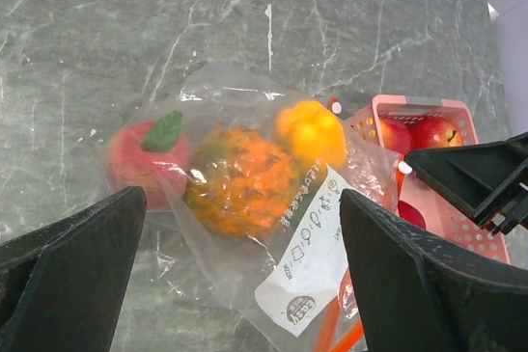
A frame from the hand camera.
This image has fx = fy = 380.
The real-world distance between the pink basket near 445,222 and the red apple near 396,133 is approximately 20.1 cm.
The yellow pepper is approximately 7.8 cm in width.
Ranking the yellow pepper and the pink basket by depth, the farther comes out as the pink basket.
